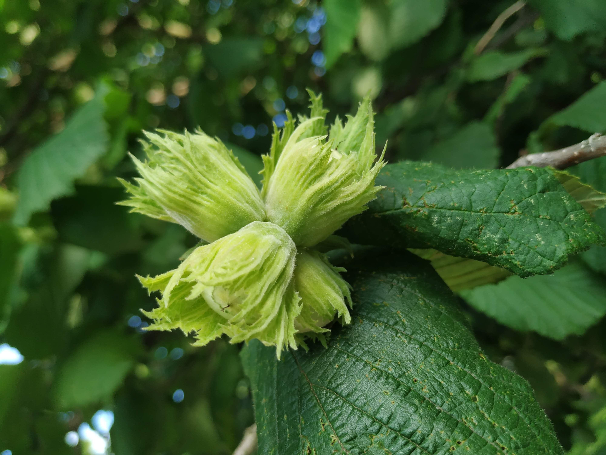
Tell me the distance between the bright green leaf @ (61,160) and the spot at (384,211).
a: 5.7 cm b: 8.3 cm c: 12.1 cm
c: 12.1 cm
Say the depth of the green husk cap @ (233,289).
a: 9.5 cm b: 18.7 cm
a: 9.5 cm
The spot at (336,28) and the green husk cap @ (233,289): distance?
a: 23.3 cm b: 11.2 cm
b: 11.2 cm
